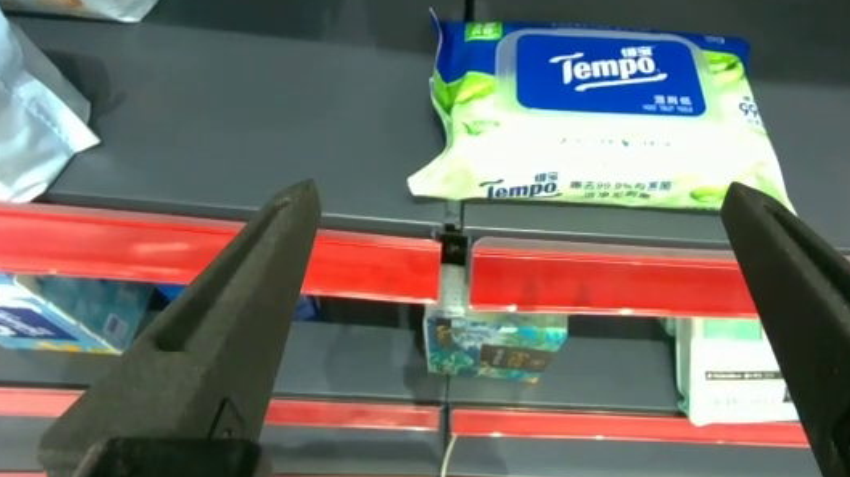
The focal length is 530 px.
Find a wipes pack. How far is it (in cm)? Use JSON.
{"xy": [600, 114], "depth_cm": 27.1}
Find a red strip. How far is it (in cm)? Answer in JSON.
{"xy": [42, 240], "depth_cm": 27.9}
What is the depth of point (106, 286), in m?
0.585
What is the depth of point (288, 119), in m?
0.317
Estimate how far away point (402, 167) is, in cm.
30.6
